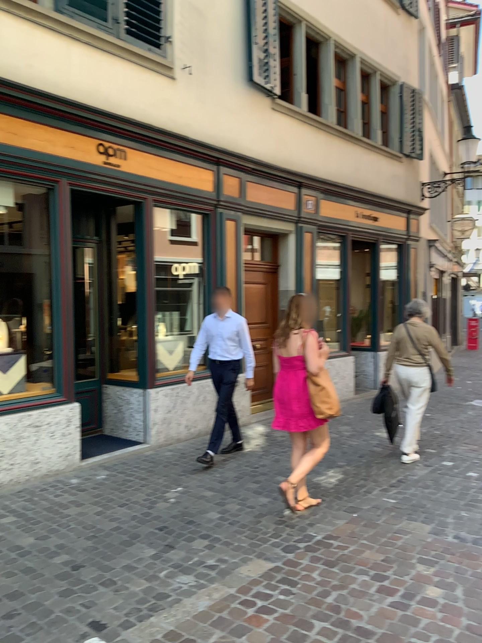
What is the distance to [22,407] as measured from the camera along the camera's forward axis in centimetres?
491

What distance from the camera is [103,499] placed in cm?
434

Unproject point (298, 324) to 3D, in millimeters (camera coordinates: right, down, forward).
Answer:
(436, 34, 4133)

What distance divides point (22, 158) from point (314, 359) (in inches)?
120

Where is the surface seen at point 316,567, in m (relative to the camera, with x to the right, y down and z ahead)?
(0.45, 1.49, 3.22)

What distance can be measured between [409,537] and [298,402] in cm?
118

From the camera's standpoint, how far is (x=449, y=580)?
305 cm

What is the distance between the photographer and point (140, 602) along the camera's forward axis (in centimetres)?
288

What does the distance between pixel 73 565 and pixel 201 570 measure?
79 cm

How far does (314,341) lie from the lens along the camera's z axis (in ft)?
13.3

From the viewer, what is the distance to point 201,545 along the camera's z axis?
3.57 meters

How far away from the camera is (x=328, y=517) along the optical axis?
13.1ft

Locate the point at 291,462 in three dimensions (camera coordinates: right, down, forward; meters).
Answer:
(0.39, 1.14, 4.29)

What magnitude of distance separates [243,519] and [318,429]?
2.88ft

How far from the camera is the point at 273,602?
285 centimetres

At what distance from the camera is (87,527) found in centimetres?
382
